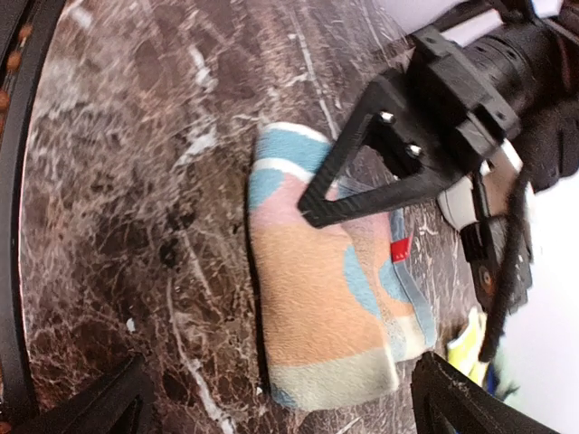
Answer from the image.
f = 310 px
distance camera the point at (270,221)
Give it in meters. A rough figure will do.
Roughly 0.14 m.

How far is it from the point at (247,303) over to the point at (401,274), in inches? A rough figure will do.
Roughly 5 in.

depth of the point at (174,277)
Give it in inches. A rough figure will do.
Roughly 5 in.

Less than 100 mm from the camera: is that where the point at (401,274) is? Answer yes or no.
No.

